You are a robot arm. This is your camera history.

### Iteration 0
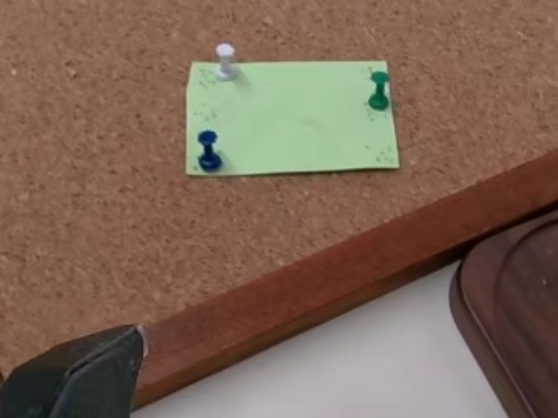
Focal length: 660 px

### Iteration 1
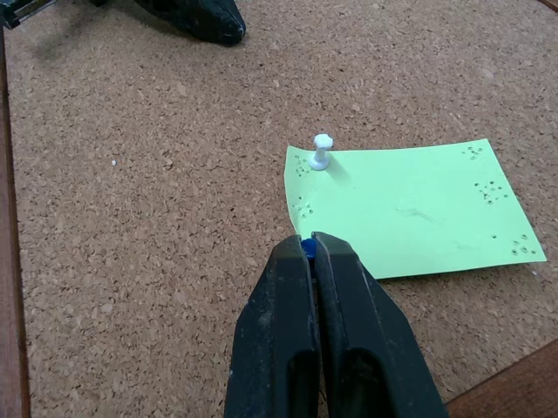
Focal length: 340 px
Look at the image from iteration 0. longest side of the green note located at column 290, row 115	7.4 cm
